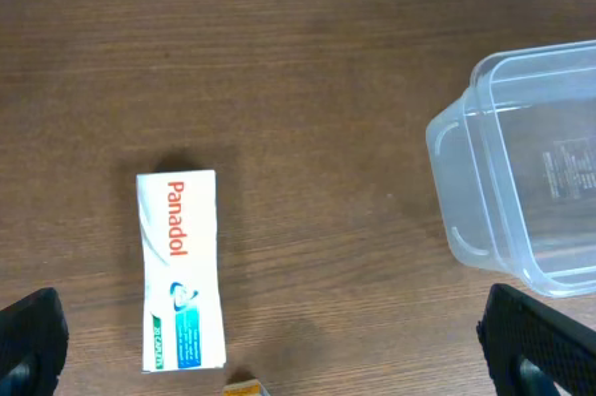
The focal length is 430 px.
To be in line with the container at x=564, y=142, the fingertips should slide 22.6 centimeters to the right.
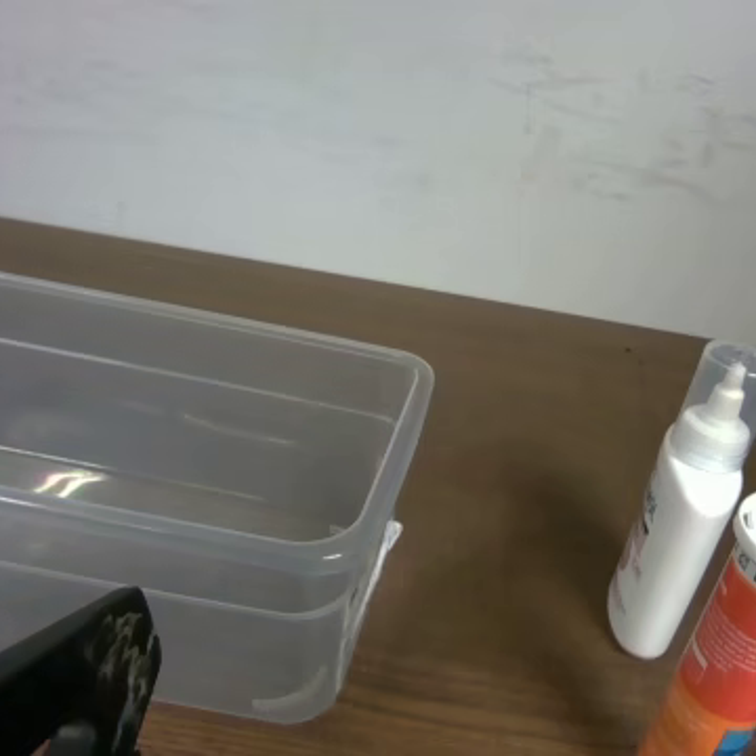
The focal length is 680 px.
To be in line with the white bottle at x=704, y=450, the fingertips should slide 8.5 centimeters to the right.
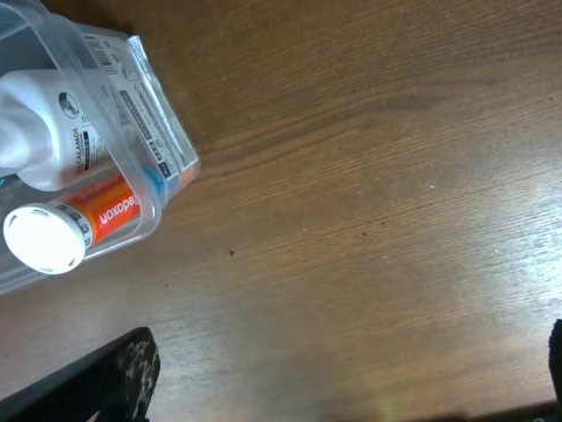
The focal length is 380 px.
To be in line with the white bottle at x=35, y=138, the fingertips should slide 15.2 centimeters to the left.
